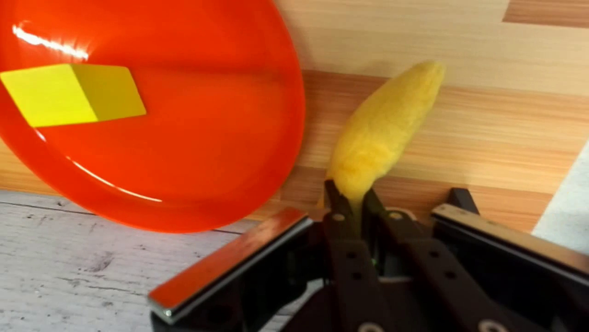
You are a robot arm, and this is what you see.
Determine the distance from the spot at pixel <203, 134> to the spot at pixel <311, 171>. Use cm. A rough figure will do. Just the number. 7
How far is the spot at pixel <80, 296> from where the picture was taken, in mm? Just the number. 198
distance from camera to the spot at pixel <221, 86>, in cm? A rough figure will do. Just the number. 20
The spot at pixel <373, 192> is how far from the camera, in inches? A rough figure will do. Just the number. 6
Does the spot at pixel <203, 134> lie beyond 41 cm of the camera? No.
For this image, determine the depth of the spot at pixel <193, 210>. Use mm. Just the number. 227
